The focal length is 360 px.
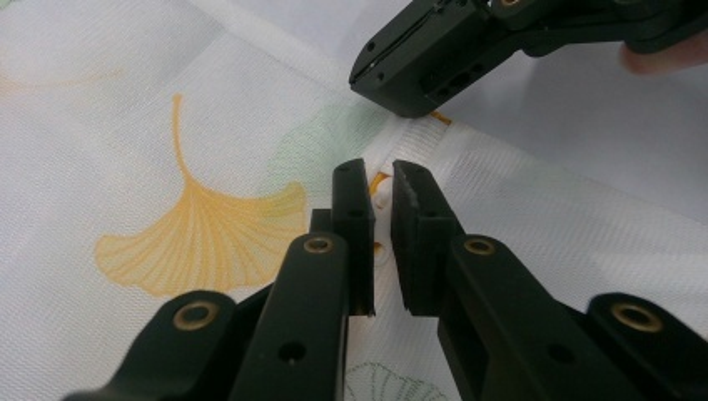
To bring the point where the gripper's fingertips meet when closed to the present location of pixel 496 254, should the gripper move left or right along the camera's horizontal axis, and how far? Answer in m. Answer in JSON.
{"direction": "right", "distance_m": 0.020}

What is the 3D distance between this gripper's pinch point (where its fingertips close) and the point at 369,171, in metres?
0.010

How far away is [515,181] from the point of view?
12.3 cm

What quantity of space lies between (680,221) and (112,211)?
0.591 feet

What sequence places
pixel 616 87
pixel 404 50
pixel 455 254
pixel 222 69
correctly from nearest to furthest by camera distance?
pixel 455 254, pixel 404 50, pixel 222 69, pixel 616 87

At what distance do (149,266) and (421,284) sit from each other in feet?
0.241

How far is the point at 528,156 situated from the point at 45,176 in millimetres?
150

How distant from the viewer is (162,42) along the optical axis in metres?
0.119

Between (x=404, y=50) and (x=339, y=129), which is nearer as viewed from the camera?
(x=404, y=50)

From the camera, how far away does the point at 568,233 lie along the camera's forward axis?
0.119 m

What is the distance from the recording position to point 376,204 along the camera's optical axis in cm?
10.9

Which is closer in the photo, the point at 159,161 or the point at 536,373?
the point at 536,373

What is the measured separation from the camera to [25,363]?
0.088m

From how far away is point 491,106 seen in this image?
0.434ft

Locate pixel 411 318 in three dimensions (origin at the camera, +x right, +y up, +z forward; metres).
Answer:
(0.017, -0.034, 0.105)

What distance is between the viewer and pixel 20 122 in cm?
10.4

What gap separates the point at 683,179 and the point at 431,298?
0.128 metres

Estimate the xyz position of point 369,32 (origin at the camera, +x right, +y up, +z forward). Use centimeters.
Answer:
(0.6, 6.3, 13.6)

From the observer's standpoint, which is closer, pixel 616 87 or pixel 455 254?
pixel 455 254

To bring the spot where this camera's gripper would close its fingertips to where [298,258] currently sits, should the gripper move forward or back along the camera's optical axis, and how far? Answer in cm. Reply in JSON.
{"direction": "back", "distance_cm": 5.0}

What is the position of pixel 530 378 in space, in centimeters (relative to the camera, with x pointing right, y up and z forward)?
(2.0, -2.0, 4.1)

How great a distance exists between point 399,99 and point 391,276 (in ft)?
0.170

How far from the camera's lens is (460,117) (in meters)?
0.129

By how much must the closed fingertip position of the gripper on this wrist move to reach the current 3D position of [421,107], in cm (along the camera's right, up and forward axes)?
(1.5, 2.3, 0.1)

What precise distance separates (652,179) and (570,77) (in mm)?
49

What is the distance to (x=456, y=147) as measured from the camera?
0.124m

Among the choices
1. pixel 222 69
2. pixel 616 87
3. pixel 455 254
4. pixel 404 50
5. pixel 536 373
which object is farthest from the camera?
pixel 616 87
